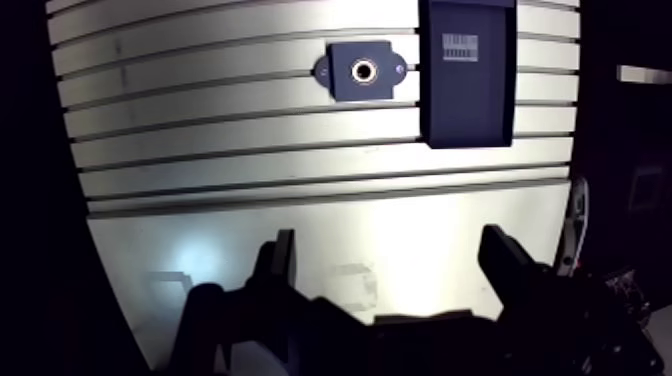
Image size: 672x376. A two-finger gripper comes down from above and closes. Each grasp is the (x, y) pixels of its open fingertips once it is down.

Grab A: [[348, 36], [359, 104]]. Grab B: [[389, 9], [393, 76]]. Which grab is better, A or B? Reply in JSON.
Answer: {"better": "A", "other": "finger_hits_object"}

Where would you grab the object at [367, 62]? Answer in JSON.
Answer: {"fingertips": [[350, 36], [354, 104]]}

